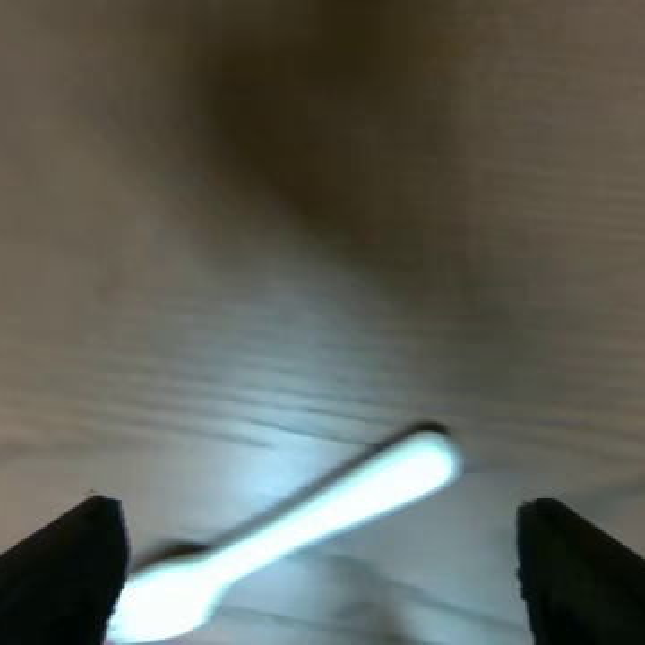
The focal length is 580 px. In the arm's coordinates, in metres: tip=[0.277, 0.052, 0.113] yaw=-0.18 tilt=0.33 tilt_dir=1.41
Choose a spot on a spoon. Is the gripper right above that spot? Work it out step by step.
Spoon: pixel (171, 597)
Going straight down, the gripper lands at: (312, 371)
Gap right in the picture ~ -0.056 m
Gap up in the picture ~ -0.091 m
Picture right, in the arm's axes = (cos(yaw), sin(yaw)) = (cos(-0.18), sin(-0.18)) = (0.984, -0.179)
Picture up, in the arm's axes = (-sin(yaw), cos(yaw)) = (0.179, 0.984)
Move = gap right * picture right + gap up * picture up = -0.056 * (0.984, -0.179) + (-0.091) * (0.179, 0.984) = (-0.071, -0.080) m
New position = tip + move = (0.277, 0.052) + (-0.071, -0.080) = (0.206, -0.028) m
Distance to move = sqrt((-0.071)**2 + (-0.080)**2) = 0.107 m
Lined up (within 0.02 m)? 0.107 >= 0.02, so no
